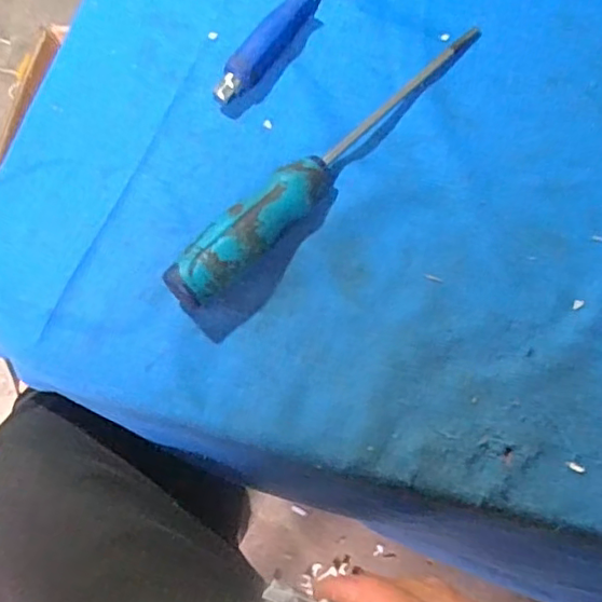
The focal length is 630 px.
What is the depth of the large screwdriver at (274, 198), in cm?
35.2
